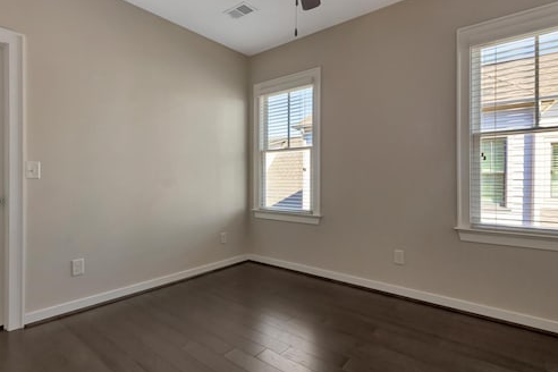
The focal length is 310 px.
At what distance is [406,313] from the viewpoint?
2728 mm

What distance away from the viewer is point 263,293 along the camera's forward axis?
10.3ft

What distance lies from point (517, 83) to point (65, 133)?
3.65m

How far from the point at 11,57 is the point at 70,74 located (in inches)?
15.7

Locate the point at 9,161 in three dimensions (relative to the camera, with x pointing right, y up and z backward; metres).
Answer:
(-2.00, 0.18, -2.22)

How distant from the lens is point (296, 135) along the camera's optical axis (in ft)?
12.8

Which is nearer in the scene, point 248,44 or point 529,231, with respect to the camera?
point 529,231

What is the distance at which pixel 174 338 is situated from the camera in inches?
86.8

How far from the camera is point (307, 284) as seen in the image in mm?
3421

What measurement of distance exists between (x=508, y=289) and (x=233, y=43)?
12.3ft

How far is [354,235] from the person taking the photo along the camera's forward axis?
3381 millimetres

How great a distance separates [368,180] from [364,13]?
5.56 ft

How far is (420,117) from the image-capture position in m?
2.96

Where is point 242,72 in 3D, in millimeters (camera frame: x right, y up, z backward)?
(-508, 1534, -4208)

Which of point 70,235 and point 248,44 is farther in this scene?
point 248,44

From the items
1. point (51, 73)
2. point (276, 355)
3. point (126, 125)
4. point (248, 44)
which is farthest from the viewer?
point (248, 44)

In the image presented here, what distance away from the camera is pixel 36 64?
2.36 meters

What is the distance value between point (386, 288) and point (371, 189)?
0.98 meters

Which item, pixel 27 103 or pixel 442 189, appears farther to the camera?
pixel 442 189

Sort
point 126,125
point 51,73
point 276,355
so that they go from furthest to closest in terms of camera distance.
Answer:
point 126,125
point 51,73
point 276,355

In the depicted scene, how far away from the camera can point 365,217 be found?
3.30m

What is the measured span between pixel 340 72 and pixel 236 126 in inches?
58.5

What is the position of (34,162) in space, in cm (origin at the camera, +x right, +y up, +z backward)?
(-191, 18, -235)
